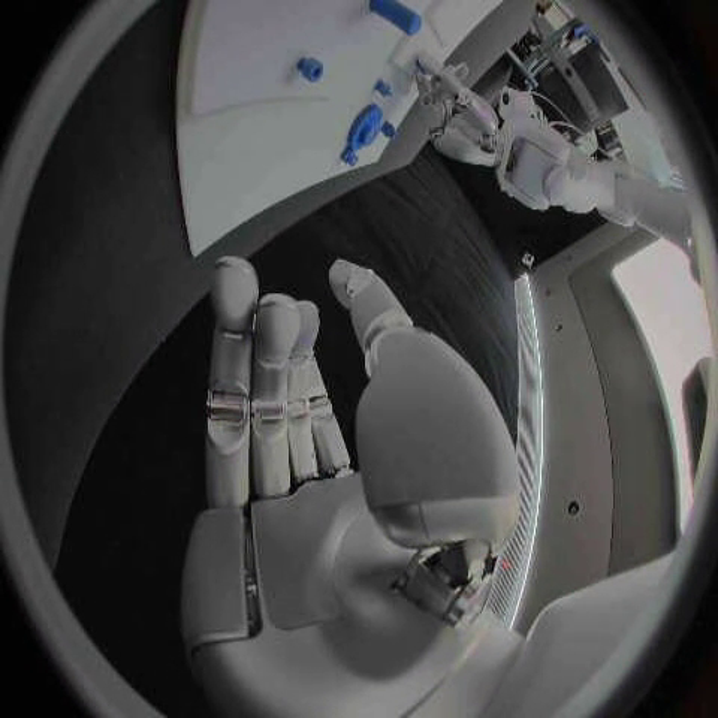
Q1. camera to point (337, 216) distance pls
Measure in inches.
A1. 35.0 inches

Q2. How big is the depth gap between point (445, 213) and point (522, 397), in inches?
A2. 10.6 inches

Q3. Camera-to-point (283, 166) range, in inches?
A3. 6.5 inches

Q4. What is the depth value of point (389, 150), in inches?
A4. 14.5 inches

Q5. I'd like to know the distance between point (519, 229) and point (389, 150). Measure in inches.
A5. 117.0 inches

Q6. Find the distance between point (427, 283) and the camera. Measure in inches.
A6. 43.1 inches

